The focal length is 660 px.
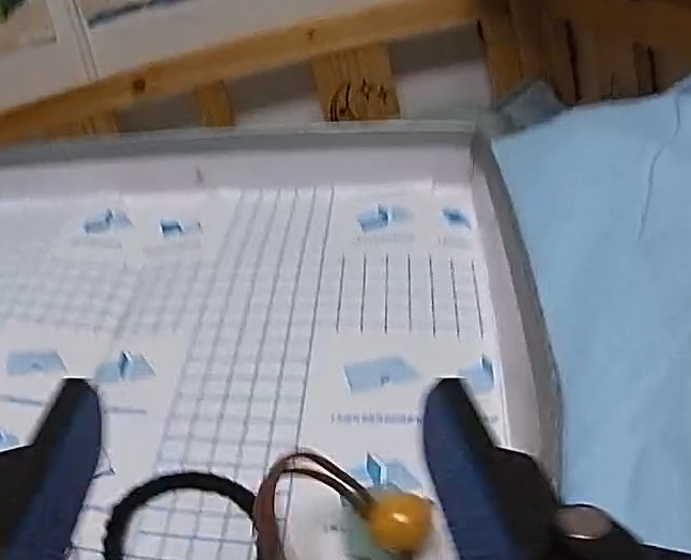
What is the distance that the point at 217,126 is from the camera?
1031mm

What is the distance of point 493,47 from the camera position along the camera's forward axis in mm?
979

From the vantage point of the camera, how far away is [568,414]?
0.667 feet

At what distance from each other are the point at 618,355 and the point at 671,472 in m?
0.053

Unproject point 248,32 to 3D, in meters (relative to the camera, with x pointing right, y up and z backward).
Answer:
(-0.150, 0.398, -1.002)

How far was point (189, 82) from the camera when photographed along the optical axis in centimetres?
98.9

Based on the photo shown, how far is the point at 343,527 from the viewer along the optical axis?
0.201 metres

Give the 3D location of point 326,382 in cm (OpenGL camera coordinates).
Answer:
(-0.7, -3.9, -24.8)

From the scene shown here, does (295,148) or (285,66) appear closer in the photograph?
(295,148)

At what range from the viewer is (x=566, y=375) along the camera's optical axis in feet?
0.707

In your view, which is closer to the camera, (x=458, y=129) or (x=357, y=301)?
(x=357, y=301)

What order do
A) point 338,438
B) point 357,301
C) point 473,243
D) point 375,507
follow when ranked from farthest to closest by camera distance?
point 473,243, point 357,301, point 338,438, point 375,507

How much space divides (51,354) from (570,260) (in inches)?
8.80

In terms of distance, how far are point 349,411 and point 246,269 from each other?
9.7cm

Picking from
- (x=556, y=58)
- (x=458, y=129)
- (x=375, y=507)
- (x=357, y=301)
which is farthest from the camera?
(x=556, y=58)

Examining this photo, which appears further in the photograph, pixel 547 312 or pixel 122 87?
pixel 122 87

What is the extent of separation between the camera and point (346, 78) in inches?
39.28

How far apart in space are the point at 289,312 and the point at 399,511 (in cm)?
11.6

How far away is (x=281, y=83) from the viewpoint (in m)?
1.016

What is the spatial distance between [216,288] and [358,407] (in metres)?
0.096

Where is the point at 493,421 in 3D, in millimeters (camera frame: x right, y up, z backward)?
(54, -51, -229)

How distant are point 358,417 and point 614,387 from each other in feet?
0.297

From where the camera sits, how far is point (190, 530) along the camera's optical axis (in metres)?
0.203
